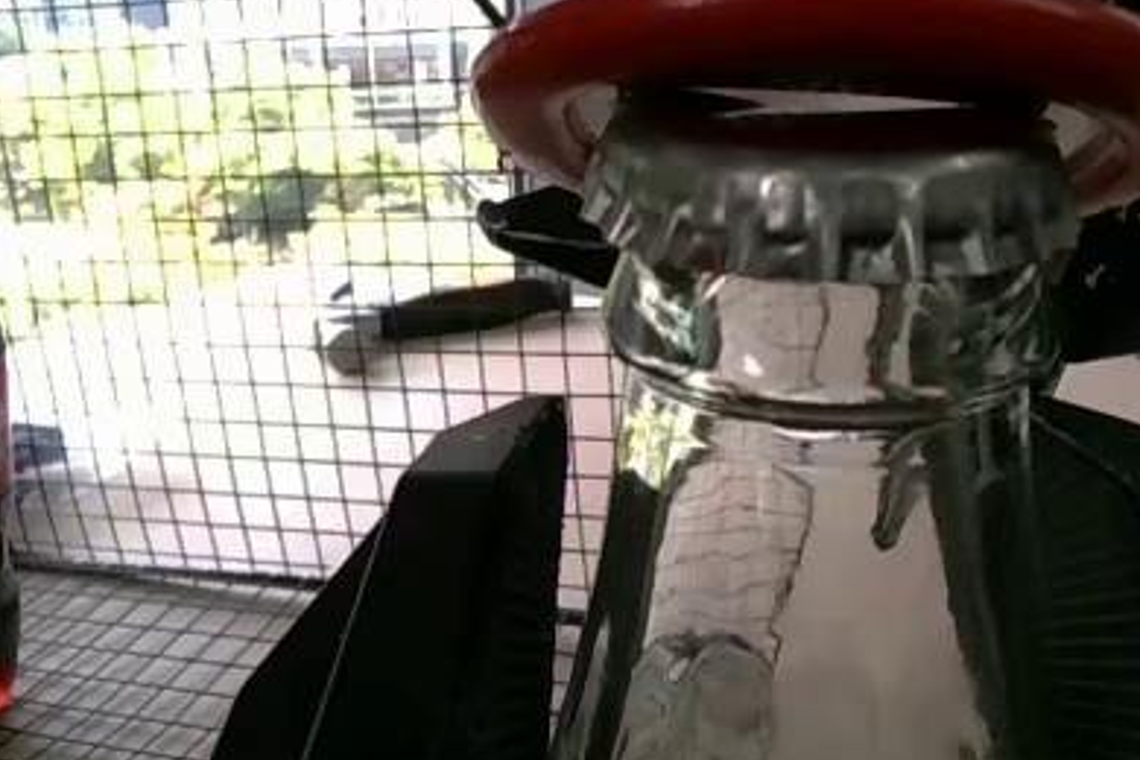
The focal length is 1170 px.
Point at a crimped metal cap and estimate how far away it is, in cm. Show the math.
Location: (694, 200)
Edges: (589, 197), (1071, 197)
Span in the image = 1071 - 589 = 482 px
Real span ~ 3.1 cm
Depth = focal length * real span / span in the image = 1170 * 3.1 / 482 = 7.5 cm
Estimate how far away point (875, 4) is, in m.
0.062
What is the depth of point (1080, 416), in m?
0.100
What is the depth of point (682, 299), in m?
0.076
